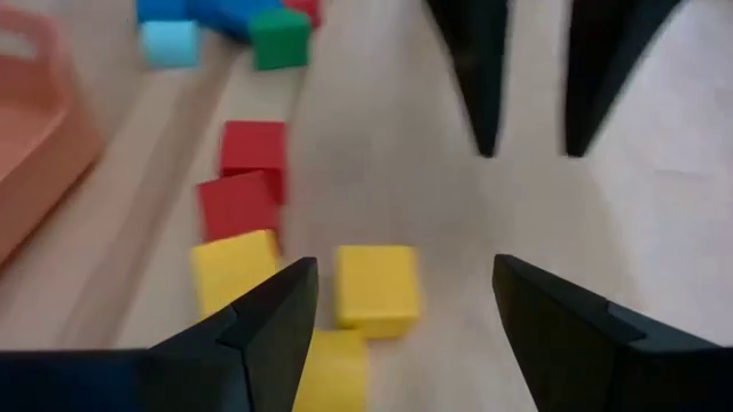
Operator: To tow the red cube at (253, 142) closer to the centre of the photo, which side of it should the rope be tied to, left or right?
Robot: right
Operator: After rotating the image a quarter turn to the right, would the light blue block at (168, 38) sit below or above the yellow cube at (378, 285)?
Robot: above
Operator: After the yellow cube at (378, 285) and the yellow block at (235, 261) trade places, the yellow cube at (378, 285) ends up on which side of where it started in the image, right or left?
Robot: left
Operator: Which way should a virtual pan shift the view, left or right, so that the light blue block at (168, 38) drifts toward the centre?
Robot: left
